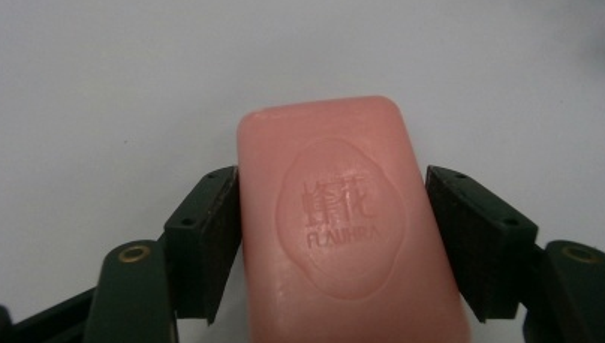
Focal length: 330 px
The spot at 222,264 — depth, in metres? Around 0.077 metres.
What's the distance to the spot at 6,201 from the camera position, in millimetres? The spot at 6,201 sits about 118 millimetres away.
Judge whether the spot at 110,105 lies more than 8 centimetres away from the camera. Yes.
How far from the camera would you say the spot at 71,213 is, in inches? 4.6 inches or so.
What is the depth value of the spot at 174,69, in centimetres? Somewhere near 14.3 centimetres.
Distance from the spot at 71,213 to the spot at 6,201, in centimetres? I'd say 2.6 centimetres.
